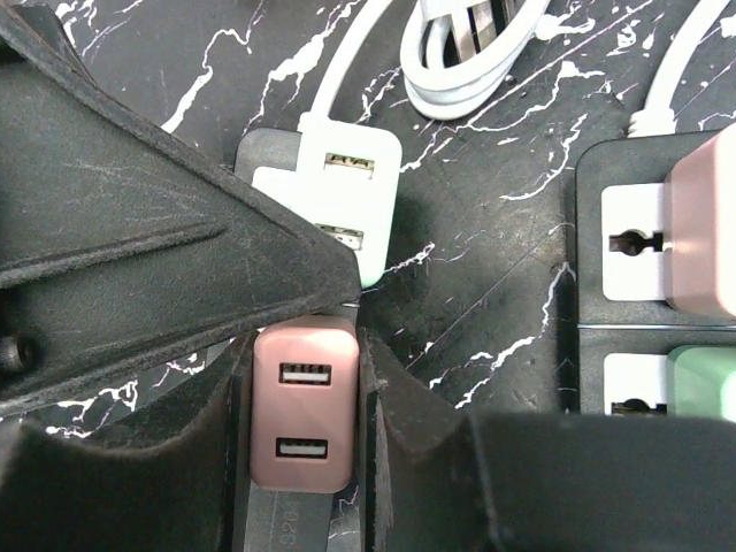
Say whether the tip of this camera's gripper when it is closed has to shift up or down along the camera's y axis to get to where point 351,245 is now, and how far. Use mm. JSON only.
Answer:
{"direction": "up", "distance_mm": 27}

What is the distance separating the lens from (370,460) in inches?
4.31

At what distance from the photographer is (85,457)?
0.042 meters

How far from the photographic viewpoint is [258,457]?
11.8 cm

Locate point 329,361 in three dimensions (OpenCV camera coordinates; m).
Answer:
(-0.009, 0.020, 0.118)

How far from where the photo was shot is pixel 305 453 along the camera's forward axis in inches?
4.67

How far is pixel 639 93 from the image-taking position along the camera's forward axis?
0.585ft

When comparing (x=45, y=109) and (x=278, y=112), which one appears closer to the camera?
(x=45, y=109)

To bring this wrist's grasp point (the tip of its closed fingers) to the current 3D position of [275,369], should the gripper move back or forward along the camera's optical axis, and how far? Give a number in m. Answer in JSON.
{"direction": "back", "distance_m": 0.031}

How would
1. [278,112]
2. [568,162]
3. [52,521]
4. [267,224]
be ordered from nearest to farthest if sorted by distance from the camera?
[52,521]
[267,224]
[568,162]
[278,112]

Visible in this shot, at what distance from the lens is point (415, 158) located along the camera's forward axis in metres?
0.200

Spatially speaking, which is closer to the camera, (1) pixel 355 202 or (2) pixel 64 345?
(2) pixel 64 345

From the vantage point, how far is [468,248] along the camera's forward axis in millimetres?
193

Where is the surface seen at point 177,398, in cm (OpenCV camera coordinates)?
(-3.5, 2.2, 8.8)

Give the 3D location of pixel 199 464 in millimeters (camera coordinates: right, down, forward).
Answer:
(-28, 31, 80)

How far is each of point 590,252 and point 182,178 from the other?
0.387 ft

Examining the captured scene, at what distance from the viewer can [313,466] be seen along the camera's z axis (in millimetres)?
119

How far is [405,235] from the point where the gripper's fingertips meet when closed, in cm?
7.1

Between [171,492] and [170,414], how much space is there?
0.66 inches

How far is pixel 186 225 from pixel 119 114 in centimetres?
2.4

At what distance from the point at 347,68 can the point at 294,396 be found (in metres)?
0.136

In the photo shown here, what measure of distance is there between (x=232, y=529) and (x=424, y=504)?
0.222 feet

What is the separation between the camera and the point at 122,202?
9.3 cm

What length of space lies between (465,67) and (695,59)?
78 millimetres

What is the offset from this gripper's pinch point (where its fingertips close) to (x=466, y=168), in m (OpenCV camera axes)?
(0.055, -0.060, 0.046)

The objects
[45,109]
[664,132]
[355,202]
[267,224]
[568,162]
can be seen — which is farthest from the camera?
[568,162]
